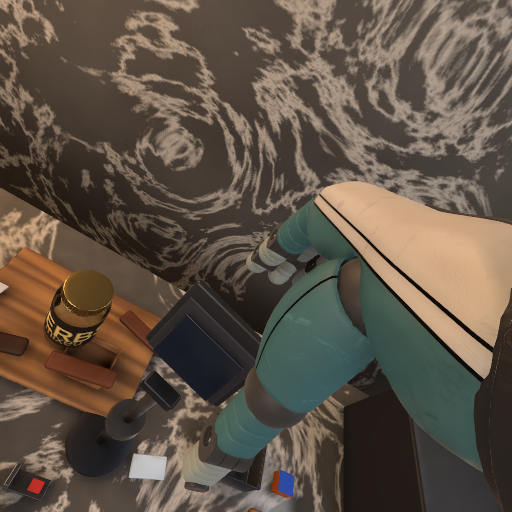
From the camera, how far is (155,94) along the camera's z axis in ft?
3.436

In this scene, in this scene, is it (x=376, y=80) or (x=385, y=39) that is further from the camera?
(x=376, y=80)

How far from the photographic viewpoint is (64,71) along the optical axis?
105.3cm

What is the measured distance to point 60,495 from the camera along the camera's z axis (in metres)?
0.542

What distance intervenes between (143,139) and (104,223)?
18.36 inches

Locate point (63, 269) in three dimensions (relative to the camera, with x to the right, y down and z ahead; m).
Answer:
(-0.410, 0.029, 0.734)

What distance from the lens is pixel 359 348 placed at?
87mm

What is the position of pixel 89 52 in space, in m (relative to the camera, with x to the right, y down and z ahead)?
(-0.484, -0.592, 1.002)

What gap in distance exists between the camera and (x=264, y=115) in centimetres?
102.8

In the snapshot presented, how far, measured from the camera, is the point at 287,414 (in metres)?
0.104

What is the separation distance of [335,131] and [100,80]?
0.729 m

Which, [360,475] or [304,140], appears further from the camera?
[304,140]

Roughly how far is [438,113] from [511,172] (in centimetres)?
29.4

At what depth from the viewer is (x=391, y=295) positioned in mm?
70

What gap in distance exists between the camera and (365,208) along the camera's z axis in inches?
3.92

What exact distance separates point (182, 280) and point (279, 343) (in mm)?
1543

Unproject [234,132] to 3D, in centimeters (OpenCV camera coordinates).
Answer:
(-6.7, -38.7, 108.0)

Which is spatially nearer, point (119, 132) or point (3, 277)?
point (3, 277)

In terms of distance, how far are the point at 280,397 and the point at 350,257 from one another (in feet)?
0.149

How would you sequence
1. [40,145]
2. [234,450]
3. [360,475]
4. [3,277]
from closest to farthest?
1. [234,450]
2. [3,277]
3. [360,475]
4. [40,145]

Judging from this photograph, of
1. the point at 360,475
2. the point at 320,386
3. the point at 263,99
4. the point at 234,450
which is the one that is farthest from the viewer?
the point at 263,99

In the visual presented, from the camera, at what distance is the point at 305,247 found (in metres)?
0.165

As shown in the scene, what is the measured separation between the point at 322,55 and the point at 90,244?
0.757 meters
